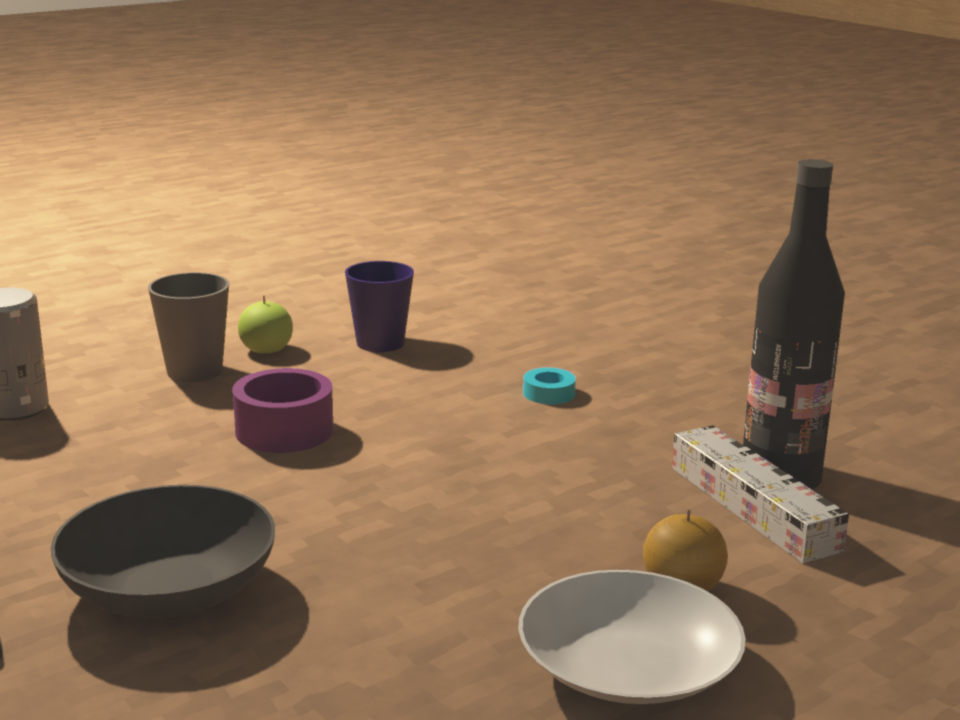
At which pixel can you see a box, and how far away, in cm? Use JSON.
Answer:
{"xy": [761, 494], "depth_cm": 117.8}

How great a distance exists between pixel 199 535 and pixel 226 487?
0.113 metres

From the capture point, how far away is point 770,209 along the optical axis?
7.006 ft

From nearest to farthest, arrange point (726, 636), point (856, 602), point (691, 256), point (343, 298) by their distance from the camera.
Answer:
point (726, 636)
point (856, 602)
point (343, 298)
point (691, 256)

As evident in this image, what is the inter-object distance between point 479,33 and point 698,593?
285.4 centimetres

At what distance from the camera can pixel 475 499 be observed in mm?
1238

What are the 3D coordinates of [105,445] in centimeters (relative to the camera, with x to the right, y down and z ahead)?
(-36.5, 8.3, 132.8)

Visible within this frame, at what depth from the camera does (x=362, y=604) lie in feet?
3.524

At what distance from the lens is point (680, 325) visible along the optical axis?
165.7 cm

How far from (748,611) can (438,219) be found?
1.100 metres

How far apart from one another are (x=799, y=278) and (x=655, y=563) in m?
0.295

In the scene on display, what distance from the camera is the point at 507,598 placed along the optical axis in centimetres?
108.5

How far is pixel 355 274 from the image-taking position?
1.575 metres

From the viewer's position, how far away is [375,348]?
1.559m

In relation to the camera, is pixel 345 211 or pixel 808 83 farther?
pixel 808 83

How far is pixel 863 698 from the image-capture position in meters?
0.971

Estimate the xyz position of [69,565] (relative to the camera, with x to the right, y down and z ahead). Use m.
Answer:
(-0.323, 0.161, 1.072)

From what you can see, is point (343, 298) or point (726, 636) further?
point (343, 298)
